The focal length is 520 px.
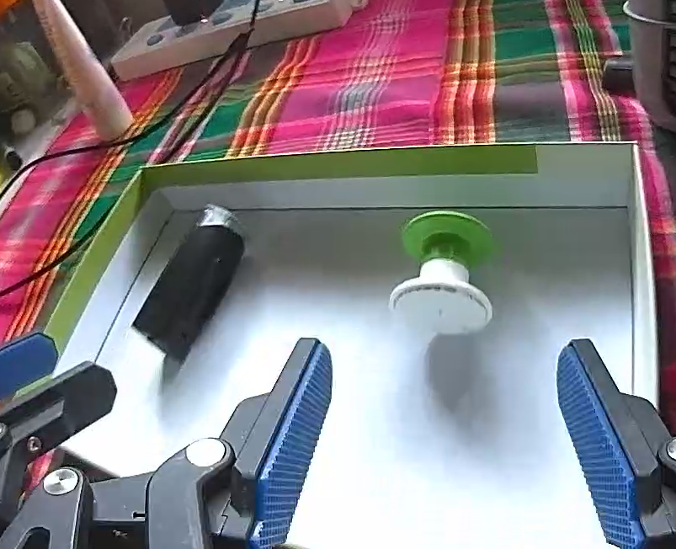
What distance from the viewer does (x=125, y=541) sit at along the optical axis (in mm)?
74

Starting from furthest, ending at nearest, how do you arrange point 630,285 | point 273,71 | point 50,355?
point 273,71, point 50,355, point 630,285

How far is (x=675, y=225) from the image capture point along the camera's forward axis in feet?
0.549

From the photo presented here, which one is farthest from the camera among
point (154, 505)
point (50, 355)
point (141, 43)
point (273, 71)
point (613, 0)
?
point (141, 43)

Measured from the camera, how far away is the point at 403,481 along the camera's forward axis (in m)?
0.156

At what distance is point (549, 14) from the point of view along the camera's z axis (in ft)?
0.925

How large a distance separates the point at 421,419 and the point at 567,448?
0.160 ft

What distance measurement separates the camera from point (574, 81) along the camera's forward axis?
0.234 metres

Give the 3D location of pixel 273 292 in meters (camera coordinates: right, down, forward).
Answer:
(-0.028, 0.008, 0.222)

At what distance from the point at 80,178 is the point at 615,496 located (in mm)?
402

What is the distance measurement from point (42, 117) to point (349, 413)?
52.5cm

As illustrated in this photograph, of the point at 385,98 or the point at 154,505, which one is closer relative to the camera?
the point at 154,505

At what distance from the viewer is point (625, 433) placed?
0.075m

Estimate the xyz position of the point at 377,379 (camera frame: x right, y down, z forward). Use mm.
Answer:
(13, 37, 181)

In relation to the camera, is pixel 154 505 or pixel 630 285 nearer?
pixel 154 505

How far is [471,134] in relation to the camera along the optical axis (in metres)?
0.238

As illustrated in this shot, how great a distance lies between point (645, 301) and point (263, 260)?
0.529 ft

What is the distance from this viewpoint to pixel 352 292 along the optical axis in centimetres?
20.7

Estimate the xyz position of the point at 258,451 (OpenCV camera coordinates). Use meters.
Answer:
(-0.014, 0.030, 0.085)

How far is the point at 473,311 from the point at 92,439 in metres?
0.179

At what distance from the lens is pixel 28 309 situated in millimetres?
297

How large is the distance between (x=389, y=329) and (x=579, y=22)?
0.755 ft

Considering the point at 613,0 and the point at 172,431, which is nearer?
the point at 172,431
